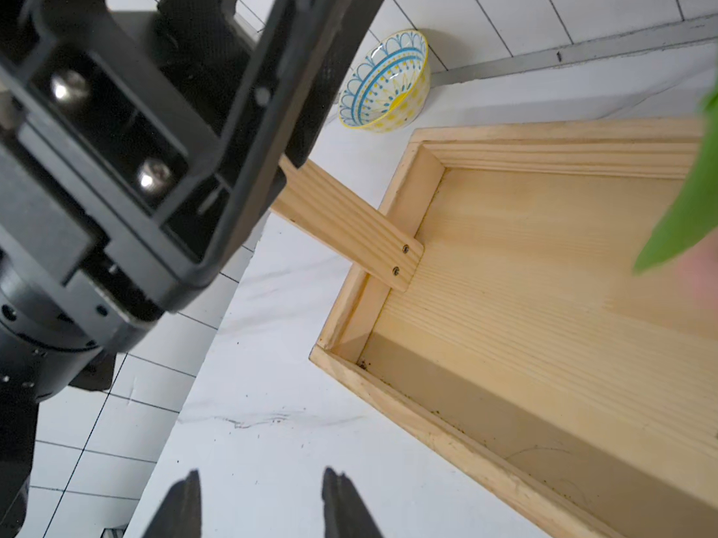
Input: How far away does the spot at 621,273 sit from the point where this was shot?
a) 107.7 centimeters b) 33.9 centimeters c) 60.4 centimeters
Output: b
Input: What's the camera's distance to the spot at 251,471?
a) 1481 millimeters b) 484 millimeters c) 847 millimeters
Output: b
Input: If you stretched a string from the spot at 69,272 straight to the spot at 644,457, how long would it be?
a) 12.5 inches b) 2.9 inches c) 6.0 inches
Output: a
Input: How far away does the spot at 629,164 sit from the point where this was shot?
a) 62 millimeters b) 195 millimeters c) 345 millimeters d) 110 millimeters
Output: c
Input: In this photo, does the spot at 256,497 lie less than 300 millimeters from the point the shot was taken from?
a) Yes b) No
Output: b
